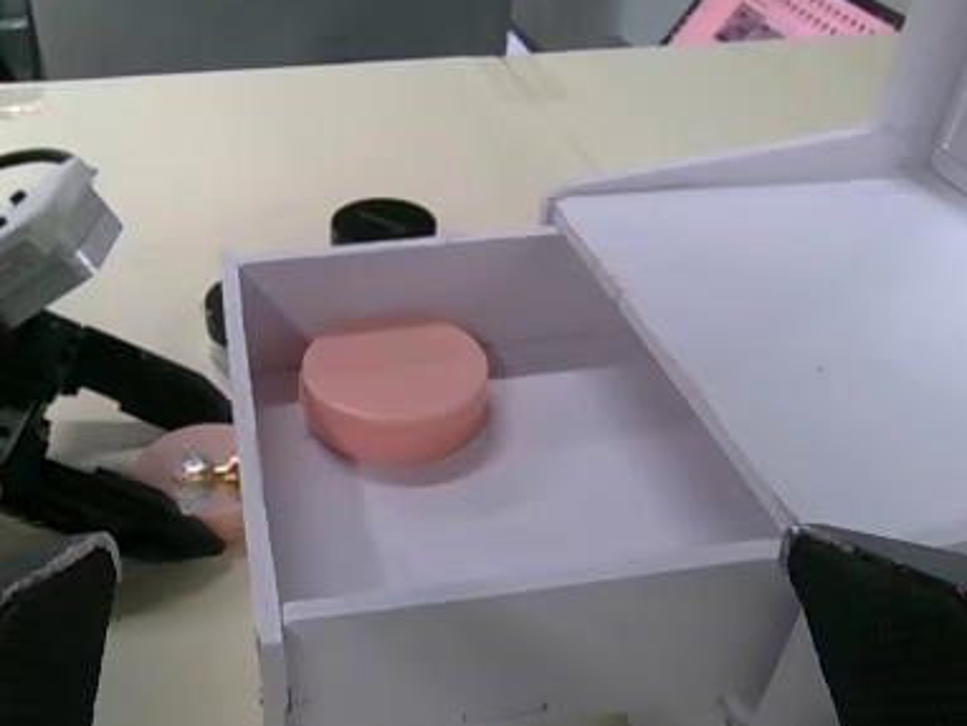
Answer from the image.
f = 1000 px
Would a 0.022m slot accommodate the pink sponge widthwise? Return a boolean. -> False
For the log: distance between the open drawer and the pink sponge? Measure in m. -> Around 0.052m.
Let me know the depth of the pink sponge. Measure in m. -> Around 0.271m.
